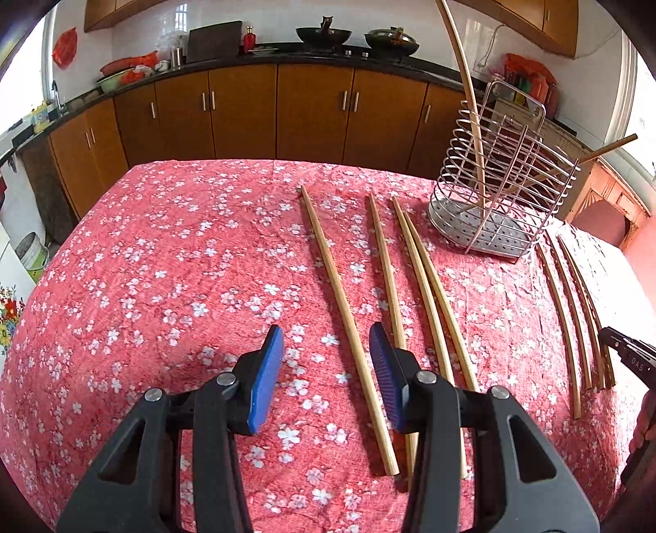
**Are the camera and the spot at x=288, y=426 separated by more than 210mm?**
no

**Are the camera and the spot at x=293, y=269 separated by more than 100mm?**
yes

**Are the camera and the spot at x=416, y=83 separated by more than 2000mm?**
no

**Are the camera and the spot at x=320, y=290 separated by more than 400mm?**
no

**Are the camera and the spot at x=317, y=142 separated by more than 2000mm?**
no

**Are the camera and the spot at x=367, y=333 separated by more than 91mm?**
yes

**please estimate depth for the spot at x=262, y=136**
1209mm

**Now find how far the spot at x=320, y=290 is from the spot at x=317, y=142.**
1259mm

